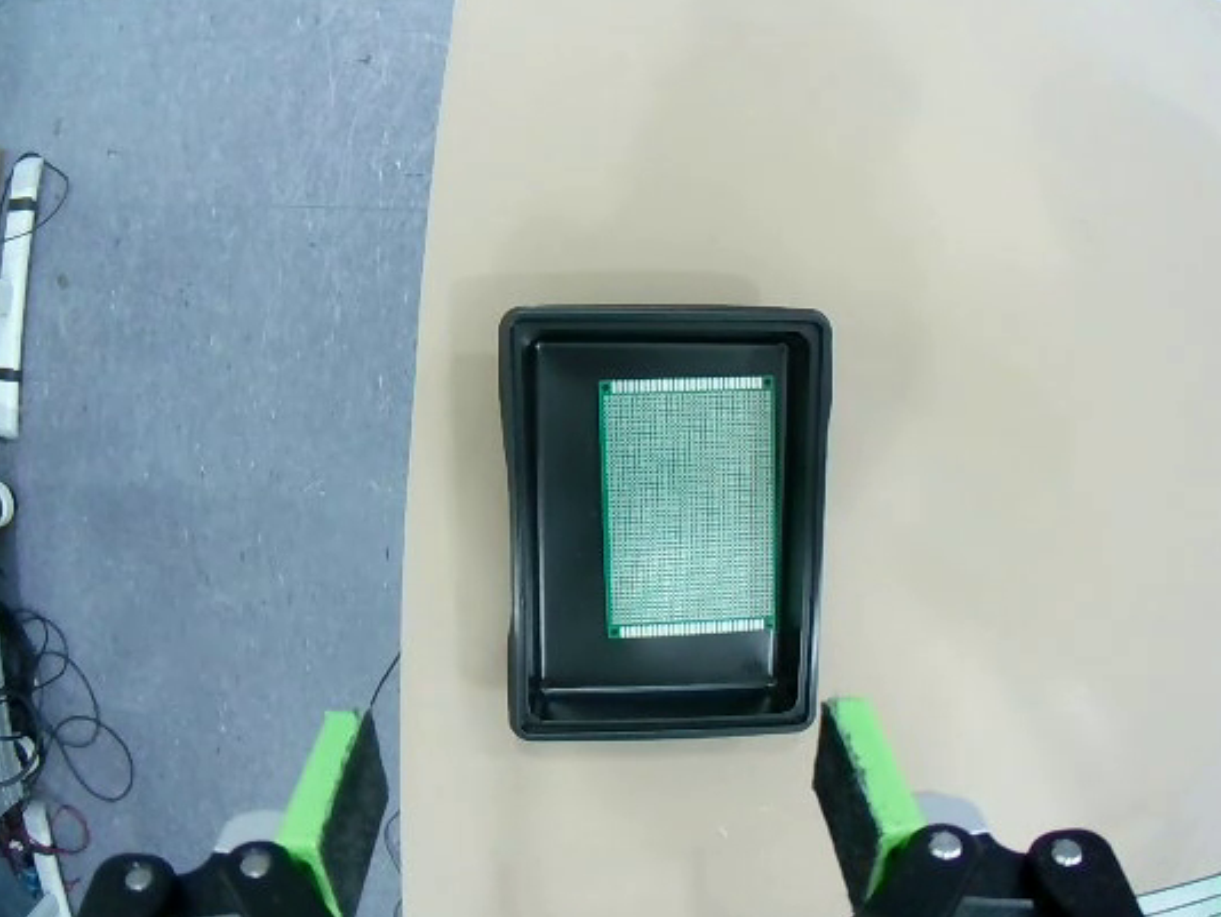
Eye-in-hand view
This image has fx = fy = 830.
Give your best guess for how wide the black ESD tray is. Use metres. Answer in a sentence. From the image, the width of the black ESD tray is estimated at 0.132 metres.
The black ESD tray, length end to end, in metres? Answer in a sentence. The overall length of the black ESD tray works out to 0.187 metres.
